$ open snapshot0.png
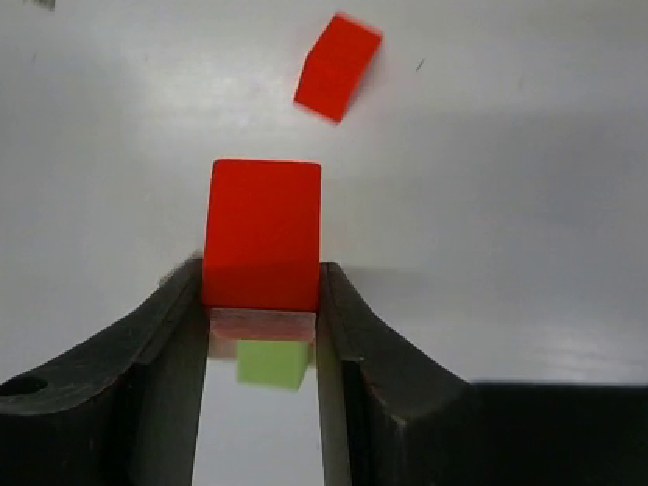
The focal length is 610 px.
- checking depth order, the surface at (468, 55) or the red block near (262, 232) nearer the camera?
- The red block near (262, 232)
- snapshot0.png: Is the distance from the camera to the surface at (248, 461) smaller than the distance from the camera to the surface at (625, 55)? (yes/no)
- No
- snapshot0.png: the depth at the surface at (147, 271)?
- 33.4 centimeters
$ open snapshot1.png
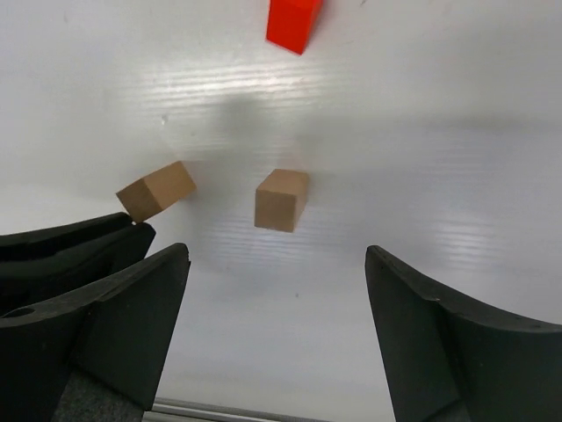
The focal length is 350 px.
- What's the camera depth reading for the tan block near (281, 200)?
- 19.8 centimeters
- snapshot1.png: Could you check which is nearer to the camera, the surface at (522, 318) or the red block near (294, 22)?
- The surface at (522, 318)
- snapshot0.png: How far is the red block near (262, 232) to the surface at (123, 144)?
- 21.2 centimeters
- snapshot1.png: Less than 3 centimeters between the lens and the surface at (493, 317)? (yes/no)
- No
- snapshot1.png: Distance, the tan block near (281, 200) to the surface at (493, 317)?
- 13.6 centimeters
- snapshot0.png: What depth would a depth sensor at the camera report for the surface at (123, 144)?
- 31.6 centimeters
